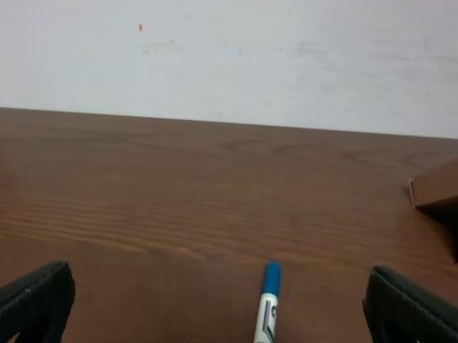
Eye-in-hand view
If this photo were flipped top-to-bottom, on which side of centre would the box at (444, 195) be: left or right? Right
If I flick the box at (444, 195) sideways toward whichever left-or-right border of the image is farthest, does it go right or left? Left
